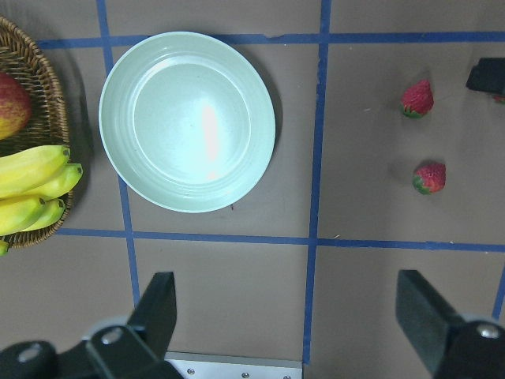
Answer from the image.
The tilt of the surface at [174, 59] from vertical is 69 degrees.
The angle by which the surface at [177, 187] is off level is 23 degrees.
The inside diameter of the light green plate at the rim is 0.183 m.
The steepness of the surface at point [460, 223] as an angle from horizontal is 0 degrees.
